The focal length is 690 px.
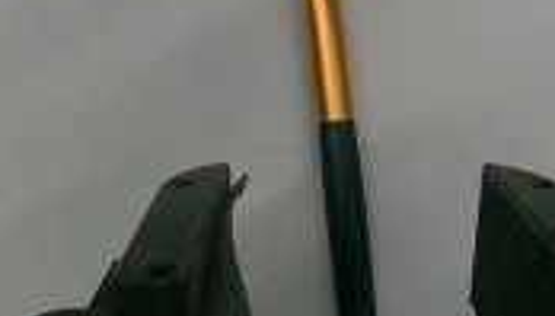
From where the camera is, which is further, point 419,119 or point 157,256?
point 419,119

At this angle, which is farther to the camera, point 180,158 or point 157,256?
point 180,158

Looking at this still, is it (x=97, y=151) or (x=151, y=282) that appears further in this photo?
(x=97, y=151)

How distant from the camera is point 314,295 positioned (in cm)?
14.3

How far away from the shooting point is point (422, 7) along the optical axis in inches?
5.76

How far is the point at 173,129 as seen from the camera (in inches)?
5.87

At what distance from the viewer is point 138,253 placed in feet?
0.258

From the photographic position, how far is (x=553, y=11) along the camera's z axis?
0.143 metres

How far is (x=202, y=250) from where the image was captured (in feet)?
0.266

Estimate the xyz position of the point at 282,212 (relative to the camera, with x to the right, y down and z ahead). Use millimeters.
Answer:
(1, 11, 145)

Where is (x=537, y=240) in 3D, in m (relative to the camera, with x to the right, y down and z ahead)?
(0.031, 0.010, 0.081)

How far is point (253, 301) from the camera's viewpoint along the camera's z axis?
0.144m

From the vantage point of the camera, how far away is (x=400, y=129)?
0.473 ft

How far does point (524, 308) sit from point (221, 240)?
4.1 centimetres

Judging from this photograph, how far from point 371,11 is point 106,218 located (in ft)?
0.234

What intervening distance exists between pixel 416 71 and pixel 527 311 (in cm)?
7.1

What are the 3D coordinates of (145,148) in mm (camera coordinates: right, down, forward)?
(-28, -2, 149)

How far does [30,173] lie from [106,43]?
3.3 centimetres

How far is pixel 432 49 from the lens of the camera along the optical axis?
14.5 cm

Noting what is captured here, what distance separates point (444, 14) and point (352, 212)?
0.150 feet

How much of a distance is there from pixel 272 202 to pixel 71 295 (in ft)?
0.156
